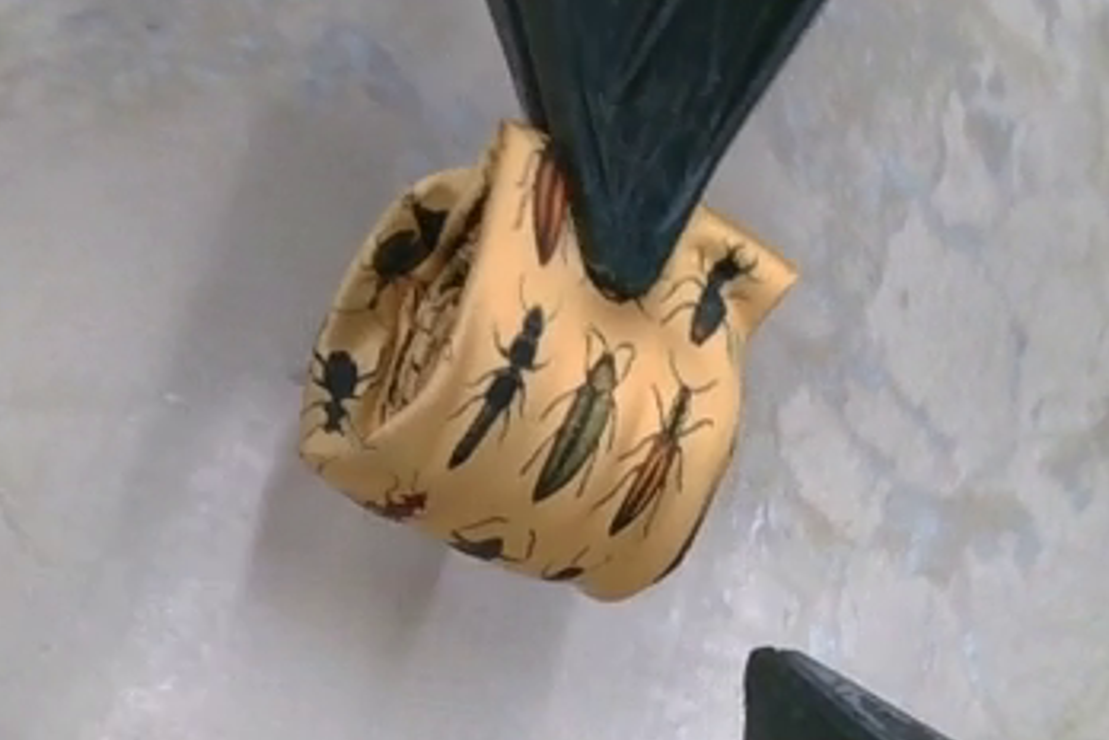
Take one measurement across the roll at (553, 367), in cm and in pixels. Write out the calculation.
True span ≈ 8.5 cm
Opposite edges: (348, 273), (733, 450)
Span in pixels = sqrt((733 - 348)^2 + (450 - 273)^2) = 424 px
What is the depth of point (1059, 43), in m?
0.428
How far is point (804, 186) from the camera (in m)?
0.396
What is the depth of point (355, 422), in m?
0.271
